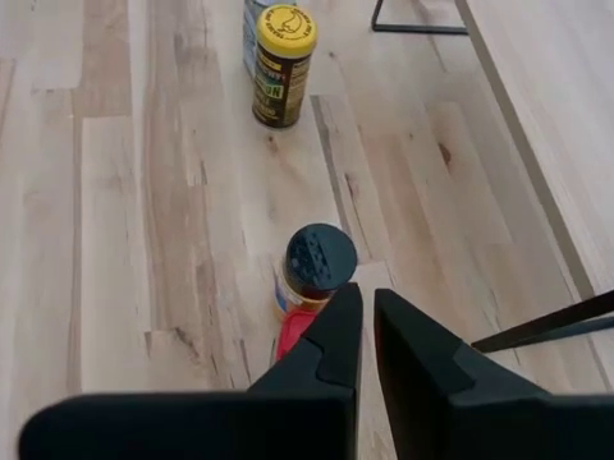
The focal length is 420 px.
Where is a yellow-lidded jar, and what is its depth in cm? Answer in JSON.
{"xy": [285, 24], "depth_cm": 33.2}
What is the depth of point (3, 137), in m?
0.362
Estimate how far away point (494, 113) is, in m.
0.496
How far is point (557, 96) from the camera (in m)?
0.307
